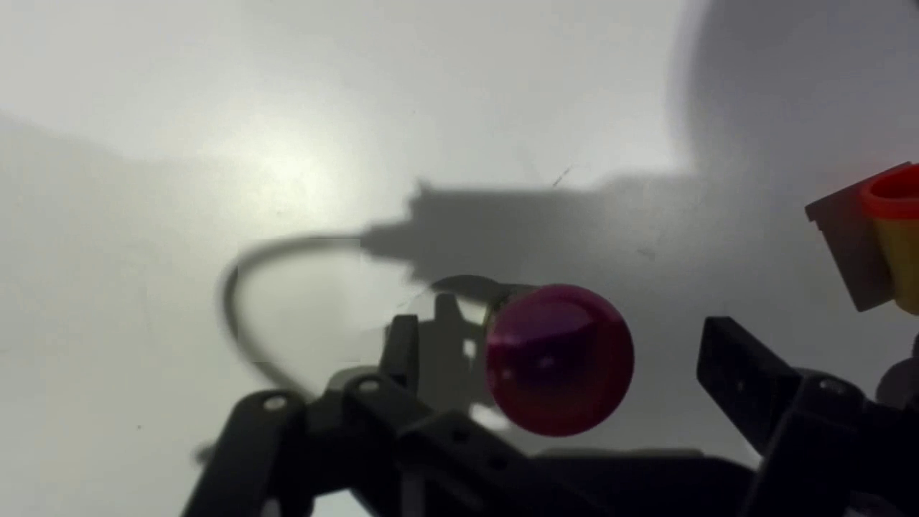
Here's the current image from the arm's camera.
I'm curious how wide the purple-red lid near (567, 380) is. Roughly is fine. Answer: Roughly 52 millimetres.
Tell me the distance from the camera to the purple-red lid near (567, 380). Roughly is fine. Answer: About 184 millimetres from the camera.
